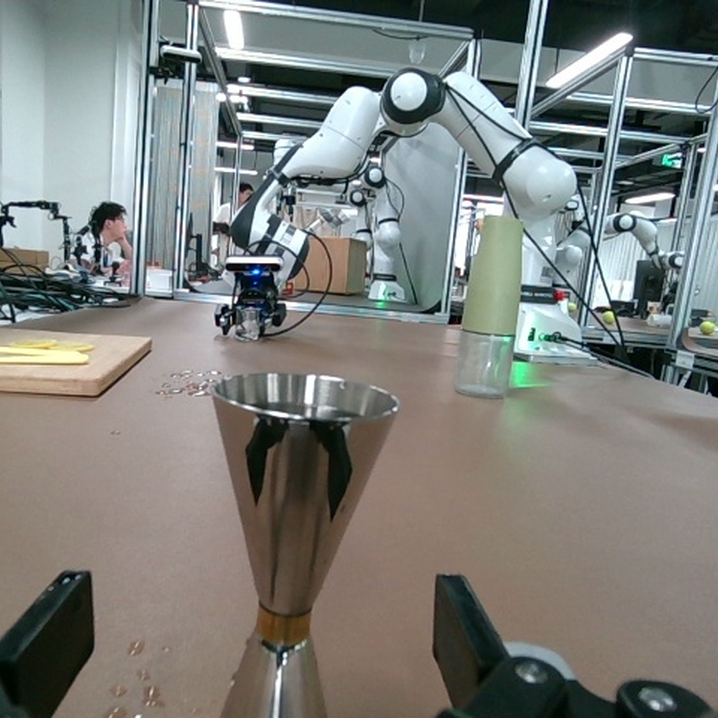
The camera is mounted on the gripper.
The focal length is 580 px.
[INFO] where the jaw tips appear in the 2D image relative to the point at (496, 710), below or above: above
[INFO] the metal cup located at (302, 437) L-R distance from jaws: right: 1.0 centimetres
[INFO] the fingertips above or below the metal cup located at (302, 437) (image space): below
